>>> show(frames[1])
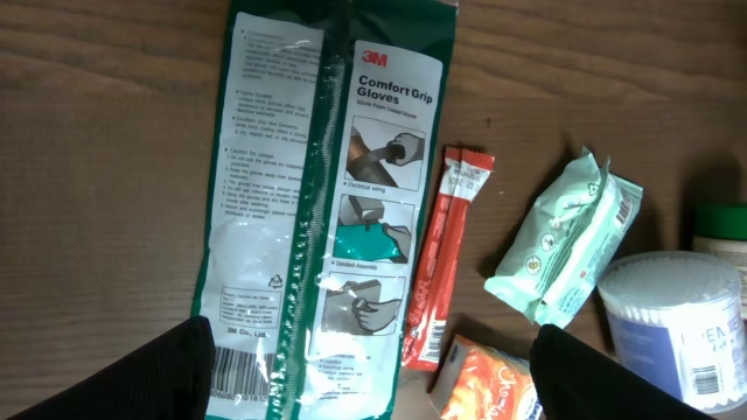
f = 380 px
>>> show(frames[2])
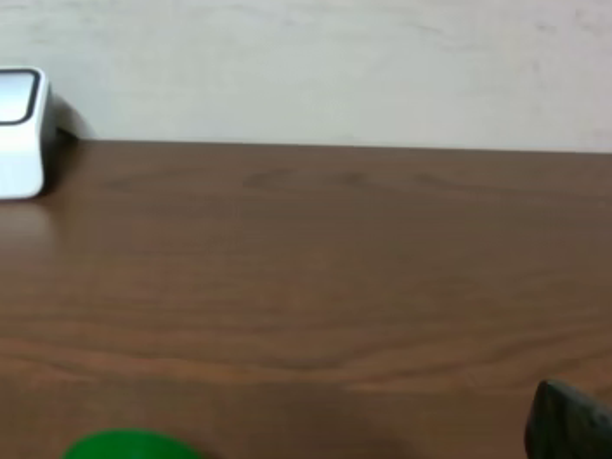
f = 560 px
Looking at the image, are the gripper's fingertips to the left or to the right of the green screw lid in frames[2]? right
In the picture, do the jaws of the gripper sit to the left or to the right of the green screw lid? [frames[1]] left
